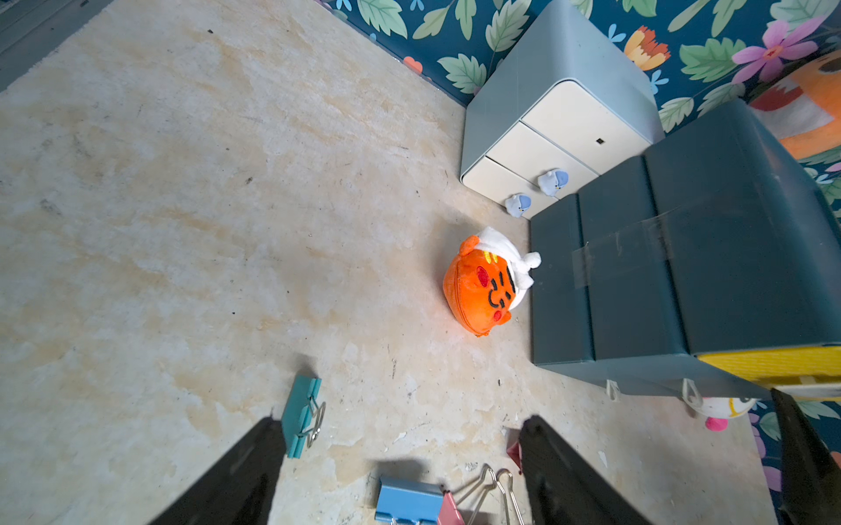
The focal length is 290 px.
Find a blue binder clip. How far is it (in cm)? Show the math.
Location: (302, 411)
Edges: (282, 413), (321, 421)
Apparent size = √((321 - 282)² + (421 - 413)²) = 40 px
Real size ≈ 3.1 cm
Depth = focal length × real size / apparent size = 290 × 3.1 / 40 = 22.5 cm
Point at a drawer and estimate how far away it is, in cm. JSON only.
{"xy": [567, 115], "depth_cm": 29.4}
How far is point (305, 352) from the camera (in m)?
0.250
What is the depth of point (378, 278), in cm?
30.3
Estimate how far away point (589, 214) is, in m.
0.347
